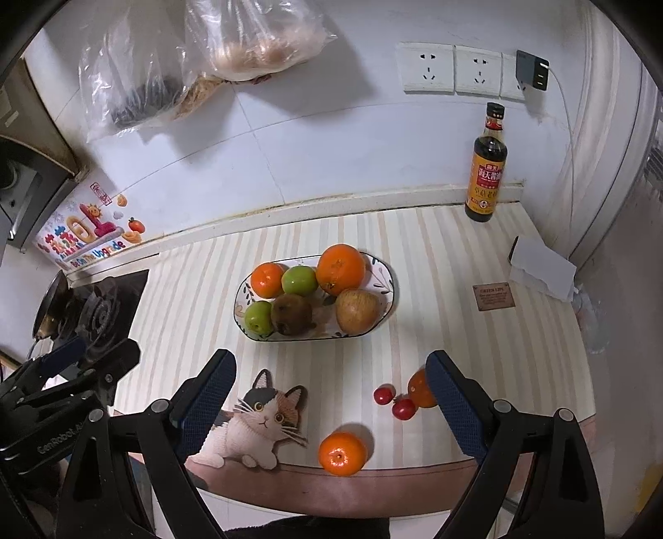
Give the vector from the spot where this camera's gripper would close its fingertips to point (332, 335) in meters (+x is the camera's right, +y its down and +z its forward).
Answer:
(0.003, 0.044, 0.250)

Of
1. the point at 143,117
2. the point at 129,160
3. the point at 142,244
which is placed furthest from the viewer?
the point at 142,244

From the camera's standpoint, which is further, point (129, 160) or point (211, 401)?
point (129, 160)

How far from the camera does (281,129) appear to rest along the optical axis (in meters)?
0.38

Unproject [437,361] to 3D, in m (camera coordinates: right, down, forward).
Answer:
(0.046, 0.034, 0.098)

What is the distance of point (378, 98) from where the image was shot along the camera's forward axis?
1.079 feet

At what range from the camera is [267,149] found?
1.366 ft

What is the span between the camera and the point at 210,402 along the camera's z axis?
0.271 ft

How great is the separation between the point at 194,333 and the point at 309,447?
315mm

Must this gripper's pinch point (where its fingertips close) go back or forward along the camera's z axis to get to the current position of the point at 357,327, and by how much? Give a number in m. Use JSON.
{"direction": "forward", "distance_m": 0.213}

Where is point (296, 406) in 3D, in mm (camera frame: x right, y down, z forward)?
(-50, 187, 351)

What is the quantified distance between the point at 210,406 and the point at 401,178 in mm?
501

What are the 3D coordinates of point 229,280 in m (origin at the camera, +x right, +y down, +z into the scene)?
(-0.211, -0.004, 0.514)

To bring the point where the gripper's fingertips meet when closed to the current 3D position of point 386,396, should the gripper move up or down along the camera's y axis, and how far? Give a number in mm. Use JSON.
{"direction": "down", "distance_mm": 118}

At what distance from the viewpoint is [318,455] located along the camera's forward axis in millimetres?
277

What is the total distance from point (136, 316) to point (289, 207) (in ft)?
1.61

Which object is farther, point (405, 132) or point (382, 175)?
point (382, 175)

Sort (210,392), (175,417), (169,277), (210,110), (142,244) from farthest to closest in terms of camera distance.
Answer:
(142,244)
(169,277)
(210,110)
(210,392)
(175,417)

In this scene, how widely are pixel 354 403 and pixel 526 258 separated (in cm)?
39.3

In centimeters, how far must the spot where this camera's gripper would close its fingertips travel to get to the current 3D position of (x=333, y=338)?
27.4

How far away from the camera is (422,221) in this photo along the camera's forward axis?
0.49m

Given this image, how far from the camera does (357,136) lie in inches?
15.60

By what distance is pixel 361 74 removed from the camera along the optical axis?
29.3cm

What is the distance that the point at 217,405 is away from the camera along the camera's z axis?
8.8 cm

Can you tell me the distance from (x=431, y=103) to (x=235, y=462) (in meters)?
0.66

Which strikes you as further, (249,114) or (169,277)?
(169,277)

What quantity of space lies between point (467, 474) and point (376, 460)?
0.440 ft
